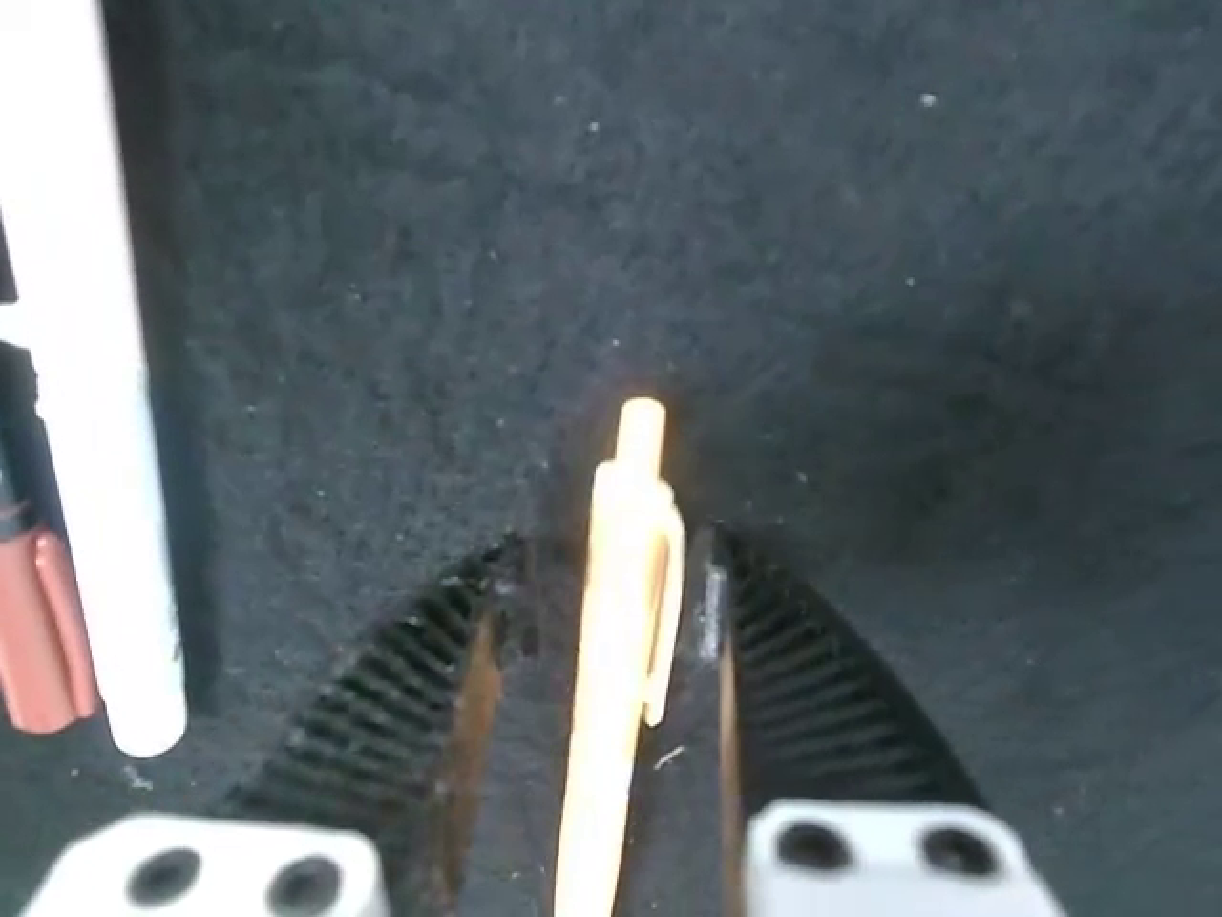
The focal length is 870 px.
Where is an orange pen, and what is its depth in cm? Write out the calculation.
Location: (623, 648)
Opposite edges: (578, 654), (671, 663)
Size in the image = √((671 - 578)² + (663 - 654)²) = 93 px
Actual size ≈ 1.4 cm
Depth = focal length · actual size / size in the image = 870 · 1.4 / 93 = 13.1 cm
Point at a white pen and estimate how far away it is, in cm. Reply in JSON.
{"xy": [104, 383], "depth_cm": 10.8}
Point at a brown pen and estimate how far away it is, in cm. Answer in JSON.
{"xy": [31, 633], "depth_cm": 13.0}
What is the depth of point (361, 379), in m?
0.116
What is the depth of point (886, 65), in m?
0.093
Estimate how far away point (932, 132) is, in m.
0.096
